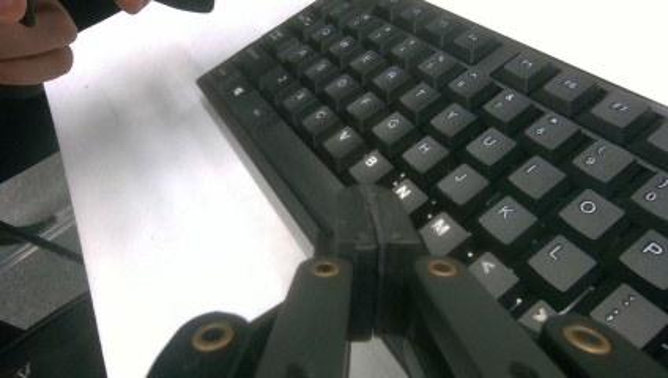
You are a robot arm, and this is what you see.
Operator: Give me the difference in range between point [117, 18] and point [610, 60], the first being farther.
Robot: 15.5 centimetres behind.
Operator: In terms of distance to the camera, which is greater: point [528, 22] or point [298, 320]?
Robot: I think point [528, 22].
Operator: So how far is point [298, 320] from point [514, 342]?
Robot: Around 3.2 centimetres.
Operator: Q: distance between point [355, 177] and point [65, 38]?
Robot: That's roughly 15.3 centimetres.
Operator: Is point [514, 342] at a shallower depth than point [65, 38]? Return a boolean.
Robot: true
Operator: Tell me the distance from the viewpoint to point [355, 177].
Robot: It's 13.2 centimetres away.
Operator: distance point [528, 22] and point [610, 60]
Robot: Just about 4.7 centimetres.
